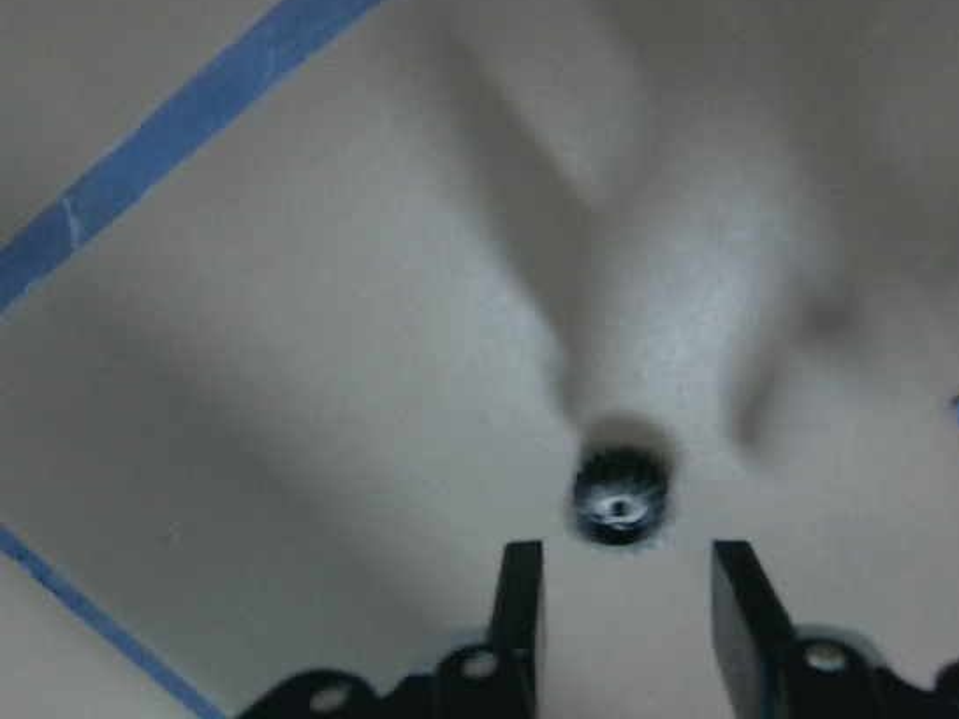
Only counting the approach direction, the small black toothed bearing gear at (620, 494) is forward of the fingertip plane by 1.0 inches.
